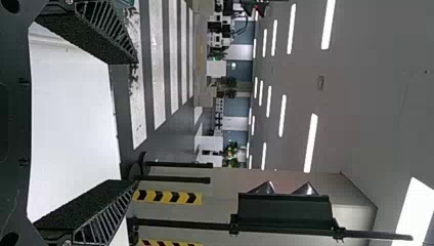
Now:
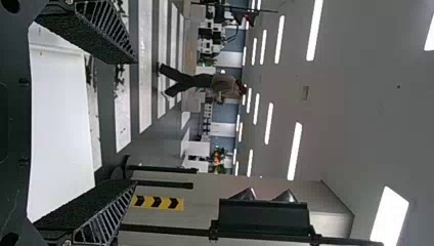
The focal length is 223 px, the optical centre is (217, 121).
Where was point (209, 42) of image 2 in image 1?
[218, 36]
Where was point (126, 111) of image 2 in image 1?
[141, 108]
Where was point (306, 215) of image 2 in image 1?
[328, 208]
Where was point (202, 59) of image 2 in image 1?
[212, 54]
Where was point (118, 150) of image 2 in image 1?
[135, 146]
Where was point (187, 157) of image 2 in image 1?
[201, 152]
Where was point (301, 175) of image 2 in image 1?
[316, 167]
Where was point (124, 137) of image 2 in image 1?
[140, 134]
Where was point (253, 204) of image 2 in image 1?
[273, 198]
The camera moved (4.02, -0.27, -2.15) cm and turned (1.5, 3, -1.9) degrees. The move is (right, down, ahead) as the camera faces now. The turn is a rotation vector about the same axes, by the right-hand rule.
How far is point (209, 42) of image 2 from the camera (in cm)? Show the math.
Match in image 1: (218, 36)
Lens distortion: small
With the camera's turn undone = (218, 36) rotated by (-1.5, -3, 1.9) degrees = (209, 42)
Disparity in x = 209 - 209 = 0 px, too small to triangulate
Estimated depth ≈ 870.4 cm
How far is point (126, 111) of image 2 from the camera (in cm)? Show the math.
Match in image 1: (141, 108)
Lens distortion: small
With the camera's turn undone = (141, 108) rotated by (-1.5, -3, 1.9) degrees = (128, 111)
Disparity in x = 128 - 126 = 2 px, too small to triangulate
Estimated depth ≈ 268.5 cm
